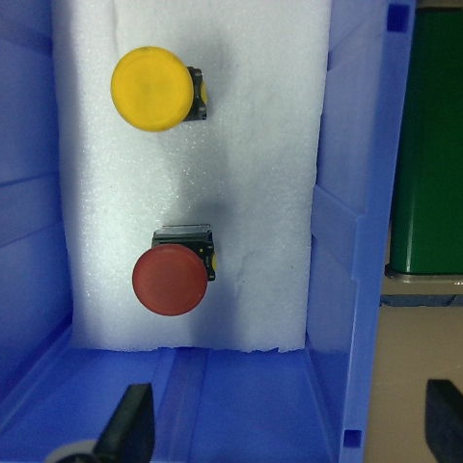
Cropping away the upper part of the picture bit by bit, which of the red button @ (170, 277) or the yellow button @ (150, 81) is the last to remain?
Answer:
the red button
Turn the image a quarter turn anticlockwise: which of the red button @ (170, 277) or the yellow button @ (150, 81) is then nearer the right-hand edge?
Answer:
the red button
